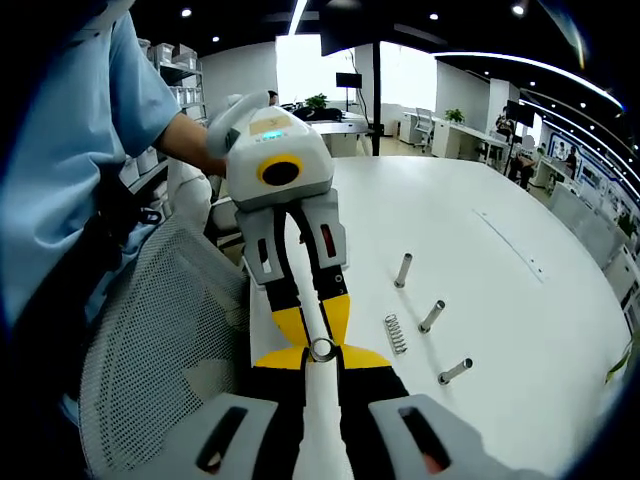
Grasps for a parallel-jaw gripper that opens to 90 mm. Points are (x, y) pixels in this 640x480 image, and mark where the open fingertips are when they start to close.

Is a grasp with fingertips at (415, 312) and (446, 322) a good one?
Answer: Yes

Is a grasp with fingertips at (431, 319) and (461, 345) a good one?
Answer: No

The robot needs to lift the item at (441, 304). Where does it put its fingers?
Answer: [[416, 312], [445, 323]]

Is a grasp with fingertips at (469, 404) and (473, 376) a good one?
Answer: No

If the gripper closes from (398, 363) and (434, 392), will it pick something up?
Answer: No

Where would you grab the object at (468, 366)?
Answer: [[448, 360], [461, 383]]

